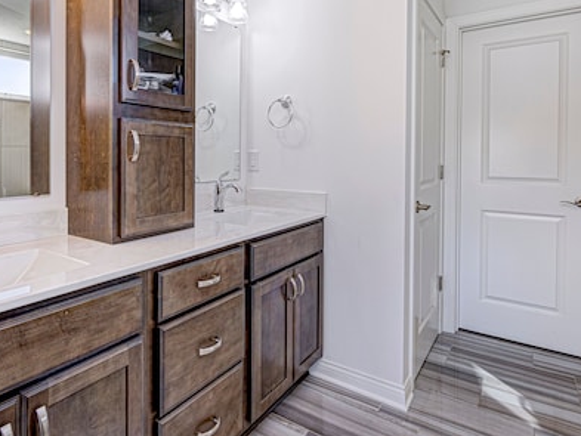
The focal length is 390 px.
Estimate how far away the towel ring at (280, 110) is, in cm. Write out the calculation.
Opposite edges: (280, 96), (280, 129)
Real span ≈ 18.9 cm
Span in the image = 129 − 96 = 33 px
Depth = focal length × real span ÷ span in the image = 390 × 18.9 ÷ 33 = 223.4 cm
